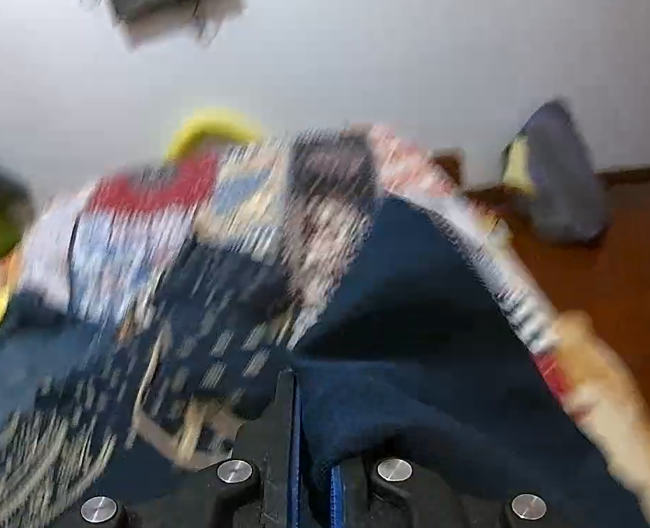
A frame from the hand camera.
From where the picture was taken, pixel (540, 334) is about 14.6 inches away.
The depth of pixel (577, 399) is 11.7 inches.
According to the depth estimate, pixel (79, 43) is 47.6 inches from the camera.
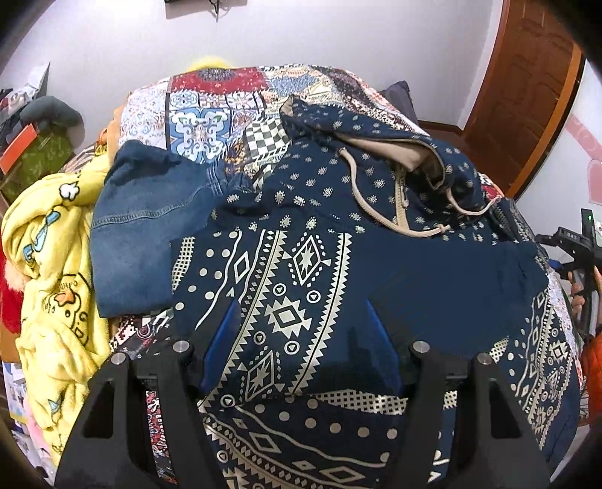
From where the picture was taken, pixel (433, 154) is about 7.5 inches away.
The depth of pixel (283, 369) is 6.1 inches.
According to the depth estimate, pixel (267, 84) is 18.5 inches from the camera.
